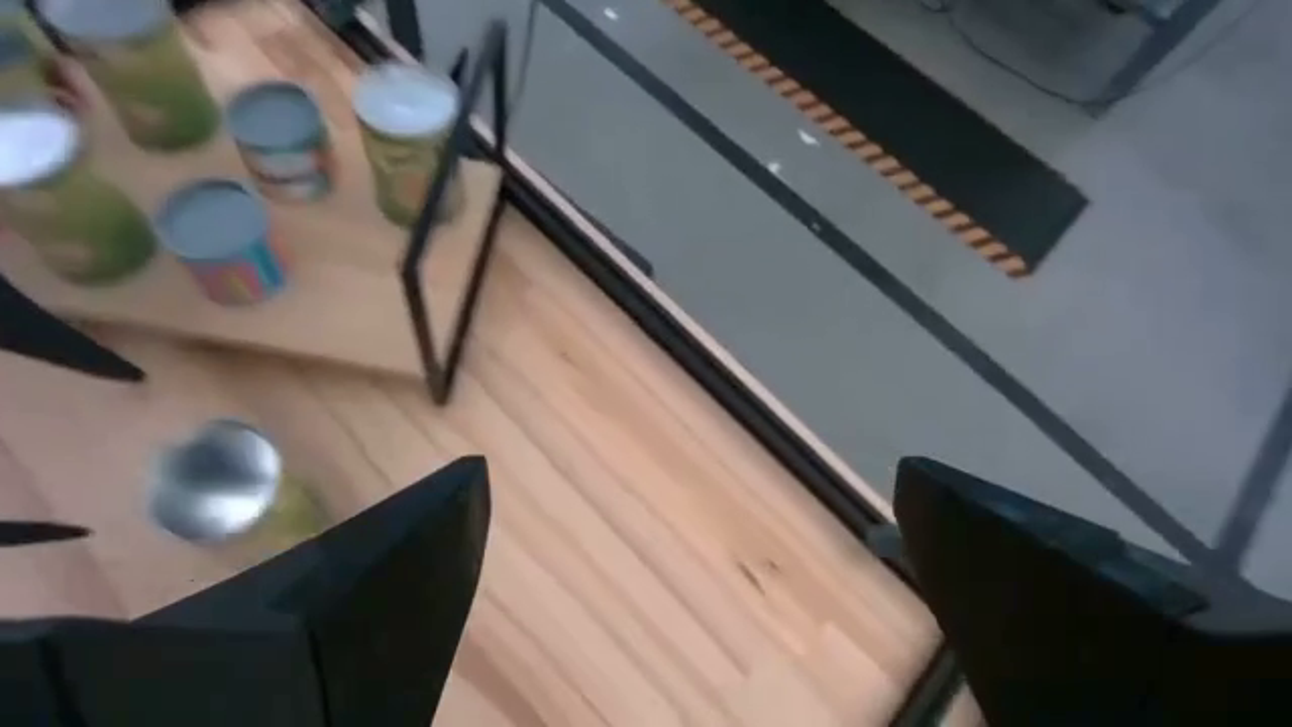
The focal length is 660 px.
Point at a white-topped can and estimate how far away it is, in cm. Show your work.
Pixel: (406, 97)
Edge pixels: (375, 194), (417, 68)
Apparent size = √((417 - 375)² + (194 - 68)²) = 133 px
Real size ≈ 9.3 cm
Depth = focal length × real size / apparent size = 660 × 9.3 / 133 = 46.2 cm
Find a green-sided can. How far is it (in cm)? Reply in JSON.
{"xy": [65, 209], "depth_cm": 38.5}
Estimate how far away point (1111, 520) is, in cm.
155.7
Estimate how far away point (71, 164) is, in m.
0.376
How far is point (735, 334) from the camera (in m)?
1.596
